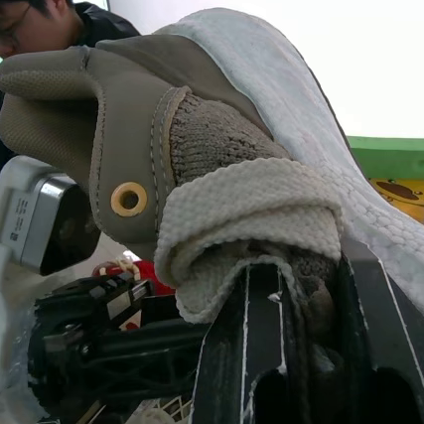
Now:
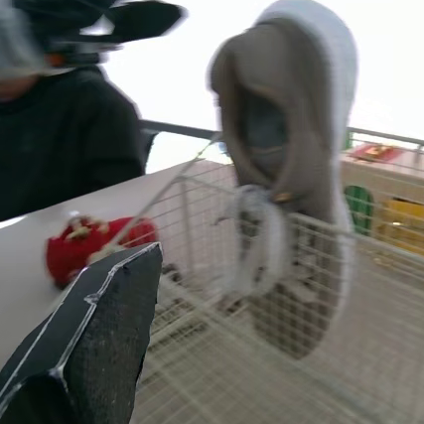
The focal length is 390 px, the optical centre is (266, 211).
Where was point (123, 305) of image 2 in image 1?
on the gripper
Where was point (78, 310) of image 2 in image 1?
on the gripper
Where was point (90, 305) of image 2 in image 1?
on the gripper
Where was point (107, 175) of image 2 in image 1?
hidden
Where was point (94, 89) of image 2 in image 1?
hidden
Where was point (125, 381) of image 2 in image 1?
on the gripper
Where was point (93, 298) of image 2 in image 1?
on the gripper
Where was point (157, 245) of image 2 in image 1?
on the gripper
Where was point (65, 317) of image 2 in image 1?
on the gripper
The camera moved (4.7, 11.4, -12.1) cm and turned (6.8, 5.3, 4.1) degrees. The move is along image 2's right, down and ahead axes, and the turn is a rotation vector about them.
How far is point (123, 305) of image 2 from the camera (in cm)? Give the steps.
In image 1: it moves with the camera, so can't triangulate
Depth by eye: about 7.6 cm
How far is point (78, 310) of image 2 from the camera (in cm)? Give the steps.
In image 1: it moves with the camera, so can't triangulate
Depth by eye: about 6.5 cm
